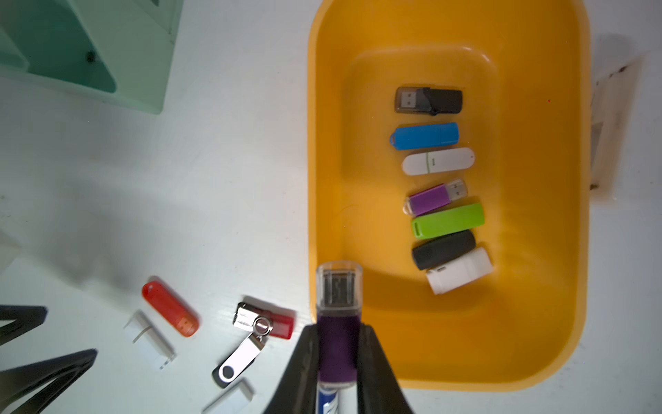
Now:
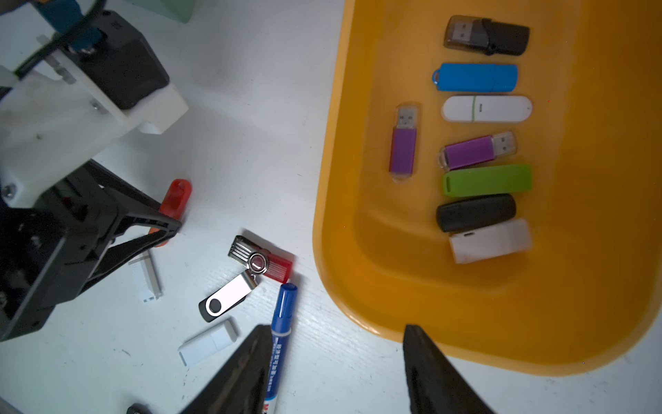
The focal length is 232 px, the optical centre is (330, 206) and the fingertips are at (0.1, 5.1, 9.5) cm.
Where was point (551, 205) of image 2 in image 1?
[502, 233]
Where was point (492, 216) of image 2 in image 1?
[457, 250]
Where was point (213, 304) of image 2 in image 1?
[226, 371]
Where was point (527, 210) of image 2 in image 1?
[484, 240]
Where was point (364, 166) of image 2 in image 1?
[344, 222]
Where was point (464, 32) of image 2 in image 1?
[410, 100]
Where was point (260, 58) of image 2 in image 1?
[235, 138]
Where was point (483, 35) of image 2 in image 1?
[425, 101]
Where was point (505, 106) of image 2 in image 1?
[453, 157]
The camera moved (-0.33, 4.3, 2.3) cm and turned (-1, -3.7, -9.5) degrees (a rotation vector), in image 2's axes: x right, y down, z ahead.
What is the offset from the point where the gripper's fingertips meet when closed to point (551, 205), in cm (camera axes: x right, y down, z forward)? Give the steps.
In image 1: (502, 233)
Lens distortion: small
With the camera's turn undone = (502, 233) rotated by (1, 3.7, 9.5) degrees = (519, 261)
Parallax in y = 261 - 205 = 56 px
Pixels from centre = 261 - 206 = 55 px
Depth = (focal length * move down - pixels from centre * move ahead) / parallax = (232 * 4.3 - 55 * 2.3) / 56 = (997.6 - 126.5) / 56 = 871.1 / 56 = 15.6 cm
Right of the camera = (x - centre x) * depth / focal length = (551 - 330) * 15.6 / 232 = 14.9 cm
Down from the camera = (y - centre y) * depth / focal length = (205 - 206) * 15.6 / 232 = -0.1 cm
Offset = (right, down, depth) - fingertips = (14.9, -0.1, 15.6) - (0.1, 5.1, 9.5) = (14.8, -5.2, 6.1) cm
Would closing now pinch that exact spot? no
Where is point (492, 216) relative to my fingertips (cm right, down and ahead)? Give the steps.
In image 1: (457, 250)
Lens distortion: small
With the camera's turn undone = (457, 250) rotated by (1, 3.7, 9.5) degrees = (467, 270)
Parallax in y = 270 - 216 = 54 px
Pixels from centre = 270 - 206 = 64 px
Depth = (focal length * move down - pixels from centre * move ahead) / parallax = (232 * 4.3 - 64 * 2.3) / 54 = (997.6 - 147.2) / 54 = 850.4 / 54 = 15.7 cm
Right of the camera = (x - centre x) * depth / focal length = (492 - 330) * 15.7 / 232 = 11.0 cm
Down from the camera = (y - centre y) * depth / focal length = (216 - 206) * 15.7 / 232 = 0.7 cm
Offset = (right, down, depth) - fingertips = (11.0, 0.7, 15.7) - (0.1, 5.1, 9.5) = (10.9, -4.4, 6.2) cm
Would closing now pinch that exact spot? no
